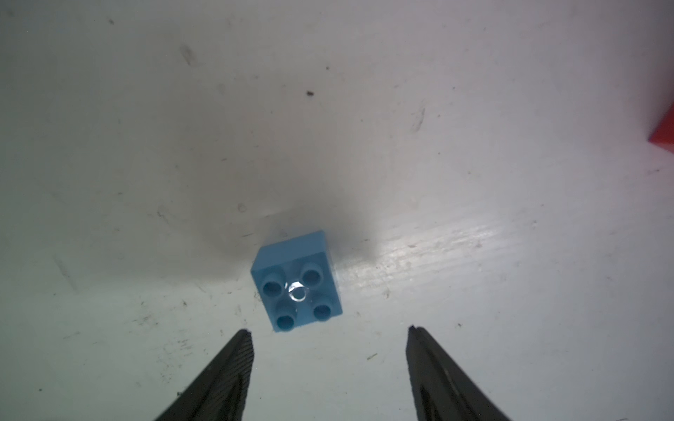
Q: Width of the small blue brick please. No need to be exact.
A: 3 centimetres
